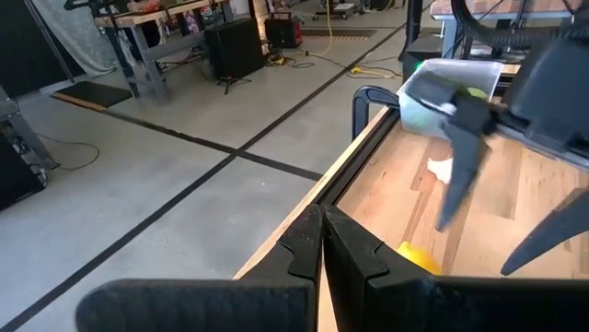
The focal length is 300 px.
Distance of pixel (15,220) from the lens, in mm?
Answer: Roughly 1847 mm.
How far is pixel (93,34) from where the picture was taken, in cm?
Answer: Roughly 409.4 cm from the viewpoint.
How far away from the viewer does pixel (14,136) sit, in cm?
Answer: Pixel (14,136) sits about 211.3 cm away.
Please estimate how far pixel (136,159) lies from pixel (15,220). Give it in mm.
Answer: Close to 797 mm.
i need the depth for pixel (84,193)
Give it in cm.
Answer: About 199.9 cm.
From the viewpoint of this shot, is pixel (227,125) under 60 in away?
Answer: nope
